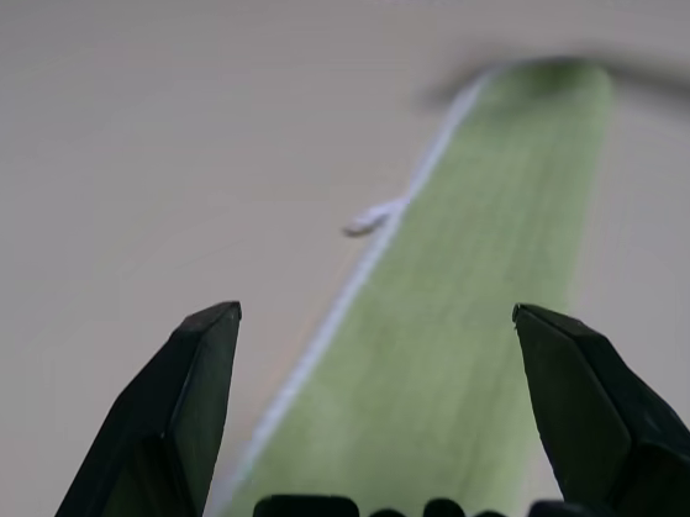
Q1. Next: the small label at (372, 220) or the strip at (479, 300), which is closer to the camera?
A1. strip

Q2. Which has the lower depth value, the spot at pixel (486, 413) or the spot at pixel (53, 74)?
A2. spot at pixel (486, 413)

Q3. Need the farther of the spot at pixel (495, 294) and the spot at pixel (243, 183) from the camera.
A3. spot at pixel (243, 183)

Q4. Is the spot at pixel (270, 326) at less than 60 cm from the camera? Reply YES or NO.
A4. YES

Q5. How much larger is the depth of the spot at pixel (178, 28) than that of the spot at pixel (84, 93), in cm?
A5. 9.4

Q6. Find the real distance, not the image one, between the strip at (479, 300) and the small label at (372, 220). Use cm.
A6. 8.8

